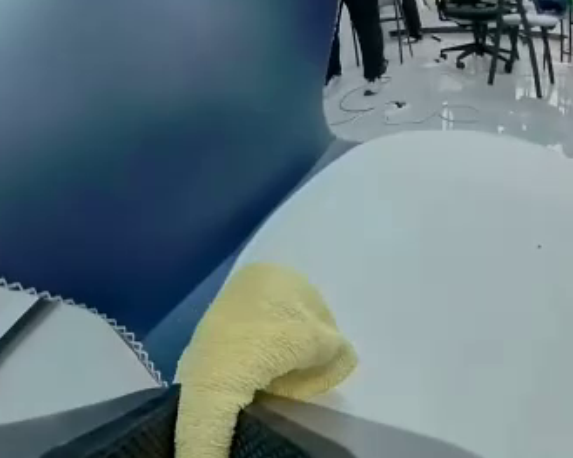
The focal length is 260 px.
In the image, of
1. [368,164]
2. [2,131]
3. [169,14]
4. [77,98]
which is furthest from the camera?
[368,164]

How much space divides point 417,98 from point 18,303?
250.4 centimetres

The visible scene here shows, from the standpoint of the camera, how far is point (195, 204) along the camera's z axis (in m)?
0.230

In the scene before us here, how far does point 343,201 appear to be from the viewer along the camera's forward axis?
27.3cm

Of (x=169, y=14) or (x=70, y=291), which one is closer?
(x=70, y=291)

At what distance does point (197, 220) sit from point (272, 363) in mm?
175

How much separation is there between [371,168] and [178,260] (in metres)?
0.228

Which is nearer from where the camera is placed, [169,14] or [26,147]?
[26,147]

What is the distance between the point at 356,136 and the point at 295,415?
149.2cm

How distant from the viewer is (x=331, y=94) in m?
2.025

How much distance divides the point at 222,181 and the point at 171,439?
0.220 meters

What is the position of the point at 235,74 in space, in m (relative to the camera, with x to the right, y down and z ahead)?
(-0.044, -0.161, 0.253)

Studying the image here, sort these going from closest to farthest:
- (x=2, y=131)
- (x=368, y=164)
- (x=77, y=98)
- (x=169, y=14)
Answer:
(x=2, y=131), (x=77, y=98), (x=169, y=14), (x=368, y=164)

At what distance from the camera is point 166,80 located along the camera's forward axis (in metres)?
0.195

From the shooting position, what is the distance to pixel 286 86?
307 millimetres

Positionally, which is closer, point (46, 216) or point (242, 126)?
point (46, 216)

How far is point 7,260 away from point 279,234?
222mm

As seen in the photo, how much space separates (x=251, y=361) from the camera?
0.277ft

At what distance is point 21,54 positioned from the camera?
4.08 inches

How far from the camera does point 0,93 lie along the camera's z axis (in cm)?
9.6

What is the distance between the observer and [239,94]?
261 mm

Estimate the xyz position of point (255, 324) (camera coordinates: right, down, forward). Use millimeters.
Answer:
(-11, 36, 94)

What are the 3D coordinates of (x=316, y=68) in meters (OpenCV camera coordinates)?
(0.047, -0.206, 0.330)
